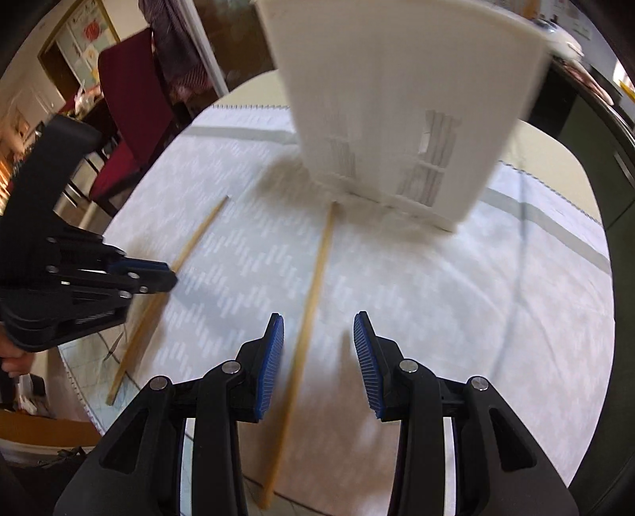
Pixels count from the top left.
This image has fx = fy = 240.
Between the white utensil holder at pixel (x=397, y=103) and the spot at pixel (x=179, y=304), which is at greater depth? spot at pixel (x=179, y=304)
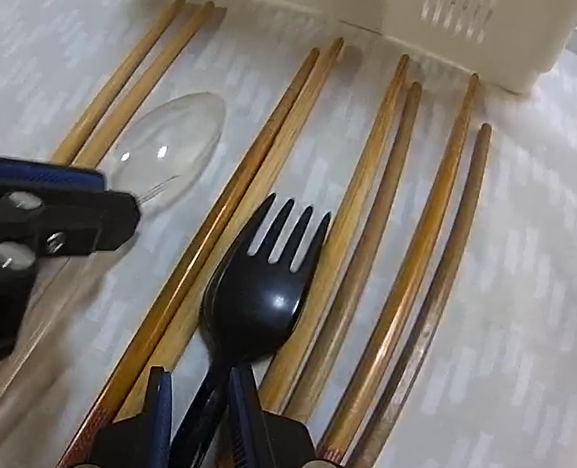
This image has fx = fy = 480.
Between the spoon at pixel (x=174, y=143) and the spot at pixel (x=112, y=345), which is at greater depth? spoon at pixel (x=174, y=143)
